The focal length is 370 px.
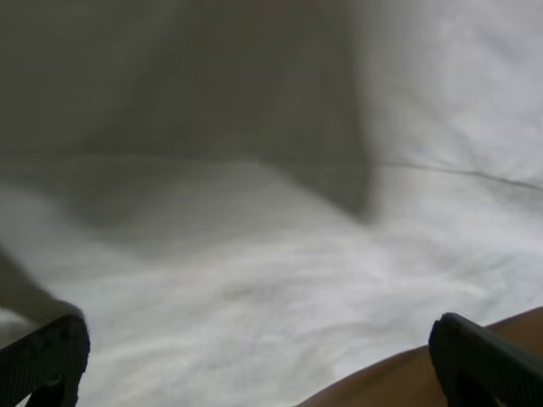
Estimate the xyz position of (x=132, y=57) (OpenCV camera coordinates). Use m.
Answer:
(-0.030, -0.032, 0.078)

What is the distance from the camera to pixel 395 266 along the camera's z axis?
0.139 m

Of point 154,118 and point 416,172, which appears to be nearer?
point 154,118

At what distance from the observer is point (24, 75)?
0.236ft

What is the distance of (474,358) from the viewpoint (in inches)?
3.11

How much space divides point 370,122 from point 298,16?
37 mm

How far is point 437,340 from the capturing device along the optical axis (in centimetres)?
9.5

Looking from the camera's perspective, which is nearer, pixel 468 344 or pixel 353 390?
pixel 468 344

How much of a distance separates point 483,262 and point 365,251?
0.220 feet

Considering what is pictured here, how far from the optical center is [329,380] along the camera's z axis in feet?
0.491

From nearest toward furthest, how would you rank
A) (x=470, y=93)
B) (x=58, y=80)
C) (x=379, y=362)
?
1. (x=58, y=80)
2. (x=470, y=93)
3. (x=379, y=362)

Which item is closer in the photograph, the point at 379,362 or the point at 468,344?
the point at 468,344

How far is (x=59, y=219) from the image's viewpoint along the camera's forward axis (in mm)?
85

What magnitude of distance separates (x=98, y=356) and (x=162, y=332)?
18 mm

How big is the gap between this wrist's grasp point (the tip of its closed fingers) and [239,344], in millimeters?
31

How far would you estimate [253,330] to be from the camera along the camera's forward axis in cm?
12.2

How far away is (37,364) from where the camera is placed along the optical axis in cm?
7.3

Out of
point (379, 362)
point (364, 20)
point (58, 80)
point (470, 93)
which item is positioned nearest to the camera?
point (58, 80)

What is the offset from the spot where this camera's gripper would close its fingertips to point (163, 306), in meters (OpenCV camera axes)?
(-0.027, -0.004, 0.010)

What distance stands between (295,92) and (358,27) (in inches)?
0.93

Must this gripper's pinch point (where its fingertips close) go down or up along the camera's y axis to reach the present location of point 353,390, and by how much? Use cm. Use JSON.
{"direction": "down", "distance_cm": 4.7}

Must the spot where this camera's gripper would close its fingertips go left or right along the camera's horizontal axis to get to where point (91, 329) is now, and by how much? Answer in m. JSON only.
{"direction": "left", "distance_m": 0.046}

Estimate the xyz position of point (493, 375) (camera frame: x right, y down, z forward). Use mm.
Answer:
(44, 34, 73)

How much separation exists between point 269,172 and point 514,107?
0.094m

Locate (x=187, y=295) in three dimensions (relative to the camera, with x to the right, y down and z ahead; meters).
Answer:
(-0.025, 0.027, 0.107)

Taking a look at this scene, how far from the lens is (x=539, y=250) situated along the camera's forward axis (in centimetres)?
17.5

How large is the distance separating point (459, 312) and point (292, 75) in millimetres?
137
